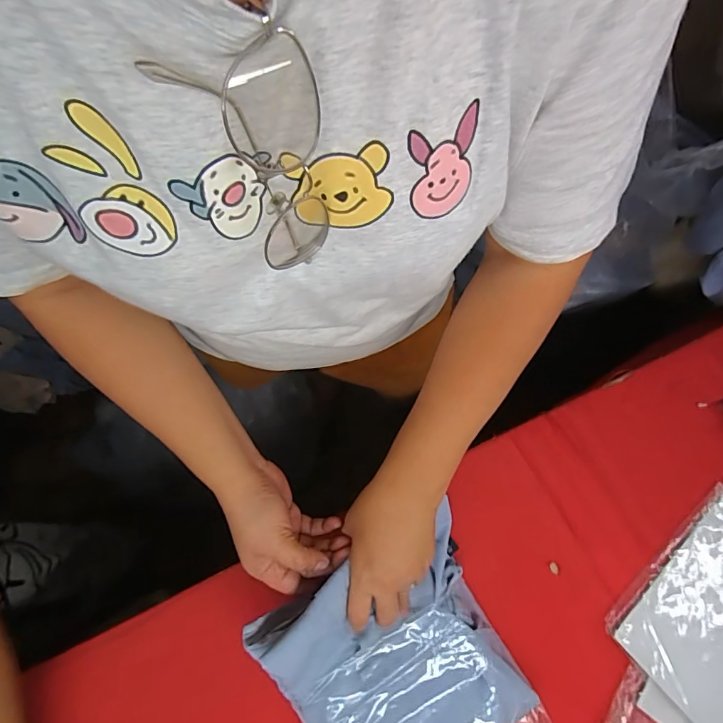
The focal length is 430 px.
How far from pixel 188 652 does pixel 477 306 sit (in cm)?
46.4

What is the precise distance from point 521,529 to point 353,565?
224 millimetres

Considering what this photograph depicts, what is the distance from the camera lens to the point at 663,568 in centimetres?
48.3

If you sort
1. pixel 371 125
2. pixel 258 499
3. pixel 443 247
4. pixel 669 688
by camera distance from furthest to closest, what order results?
pixel 669 688 → pixel 258 499 → pixel 443 247 → pixel 371 125

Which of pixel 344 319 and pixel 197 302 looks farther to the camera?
pixel 344 319

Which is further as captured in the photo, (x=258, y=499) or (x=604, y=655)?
(x=604, y=655)

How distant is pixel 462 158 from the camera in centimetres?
22.2

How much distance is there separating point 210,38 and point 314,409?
3.725 feet

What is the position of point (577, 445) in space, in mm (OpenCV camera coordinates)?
(263, 101, 524)

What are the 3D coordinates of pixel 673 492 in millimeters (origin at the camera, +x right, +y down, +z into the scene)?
(370, 154, 509)

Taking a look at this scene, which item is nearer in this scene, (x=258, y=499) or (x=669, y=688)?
(x=258, y=499)

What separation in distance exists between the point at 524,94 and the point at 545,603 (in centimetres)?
49.2

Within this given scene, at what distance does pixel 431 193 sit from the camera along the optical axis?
228 mm

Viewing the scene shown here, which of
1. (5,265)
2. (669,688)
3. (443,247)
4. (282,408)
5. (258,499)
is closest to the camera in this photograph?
(443,247)

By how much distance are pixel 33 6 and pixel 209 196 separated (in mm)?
90

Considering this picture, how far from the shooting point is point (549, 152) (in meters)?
0.248

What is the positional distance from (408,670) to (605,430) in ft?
1.141

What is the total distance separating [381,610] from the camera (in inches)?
15.84

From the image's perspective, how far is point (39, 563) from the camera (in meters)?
0.666

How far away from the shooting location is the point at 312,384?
51.16 inches

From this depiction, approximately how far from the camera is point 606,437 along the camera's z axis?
0.522 meters

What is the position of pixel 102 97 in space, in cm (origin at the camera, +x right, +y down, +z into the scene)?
(-11.0, -11.2, 18.3)

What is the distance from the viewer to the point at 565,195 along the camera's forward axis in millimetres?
268
